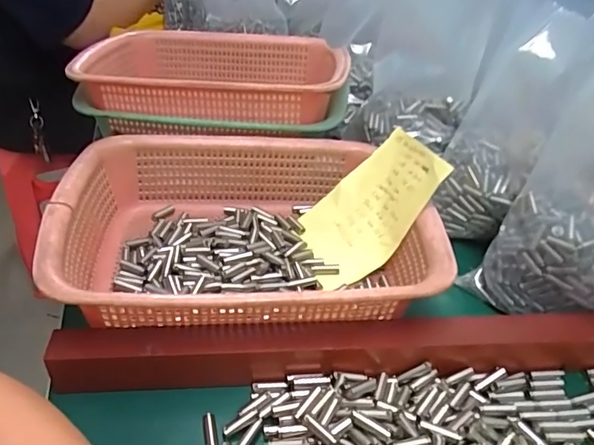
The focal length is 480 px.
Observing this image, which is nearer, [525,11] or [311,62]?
[525,11]

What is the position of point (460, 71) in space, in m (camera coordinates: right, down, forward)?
(0.163, -0.151, 0.501)

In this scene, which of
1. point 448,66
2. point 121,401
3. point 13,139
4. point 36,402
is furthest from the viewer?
point 13,139

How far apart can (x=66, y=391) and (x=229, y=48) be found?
0.478 metres

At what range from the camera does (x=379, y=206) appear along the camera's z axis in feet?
1.471

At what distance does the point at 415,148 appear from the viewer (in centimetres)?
44.0

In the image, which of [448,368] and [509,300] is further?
[509,300]

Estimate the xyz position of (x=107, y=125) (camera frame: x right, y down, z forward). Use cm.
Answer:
(-20.1, -10.3, 49.8)

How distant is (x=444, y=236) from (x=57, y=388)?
0.971ft

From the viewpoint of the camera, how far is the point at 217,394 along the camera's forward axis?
338mm

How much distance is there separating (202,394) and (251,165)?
0.765ft

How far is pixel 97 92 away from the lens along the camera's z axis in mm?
474

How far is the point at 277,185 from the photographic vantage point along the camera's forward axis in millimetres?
498

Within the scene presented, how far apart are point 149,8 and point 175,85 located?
68.4cm

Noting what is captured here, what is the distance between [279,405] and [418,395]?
95 mm

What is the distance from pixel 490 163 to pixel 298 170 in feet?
0.586

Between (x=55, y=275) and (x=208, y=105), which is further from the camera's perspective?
(x=208, y=105)

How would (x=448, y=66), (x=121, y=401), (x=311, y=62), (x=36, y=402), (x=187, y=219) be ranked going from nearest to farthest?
(x=36, y=402) → (x=121, y=401) → (x=187, y=219) → (x=448, y=66) → (x=311, y=62)

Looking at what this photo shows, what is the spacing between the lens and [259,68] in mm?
662

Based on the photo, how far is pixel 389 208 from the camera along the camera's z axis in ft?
1.434

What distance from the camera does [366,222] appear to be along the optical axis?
449mm

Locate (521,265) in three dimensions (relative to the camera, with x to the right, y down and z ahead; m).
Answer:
(0.173, 0.033, 0.387)

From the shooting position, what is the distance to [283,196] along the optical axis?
1.661ft
